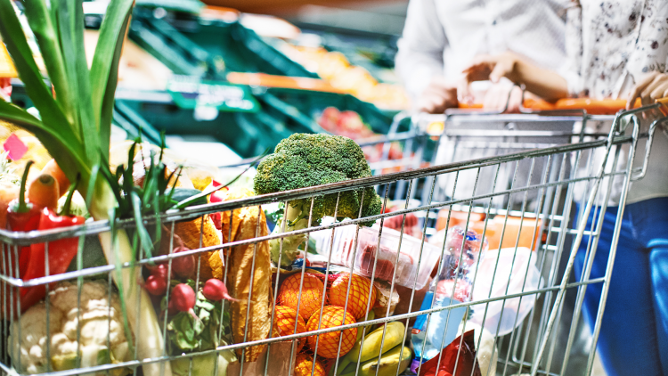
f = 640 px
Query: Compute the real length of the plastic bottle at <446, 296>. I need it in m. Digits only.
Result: 0.231
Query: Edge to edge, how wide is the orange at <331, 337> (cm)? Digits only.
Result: 6.6
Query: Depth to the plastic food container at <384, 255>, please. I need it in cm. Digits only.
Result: 87.1
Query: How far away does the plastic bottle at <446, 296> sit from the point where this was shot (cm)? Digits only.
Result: 95.4
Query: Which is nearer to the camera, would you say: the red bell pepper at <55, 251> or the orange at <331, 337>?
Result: red bell pepper
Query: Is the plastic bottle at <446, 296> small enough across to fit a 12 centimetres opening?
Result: yes
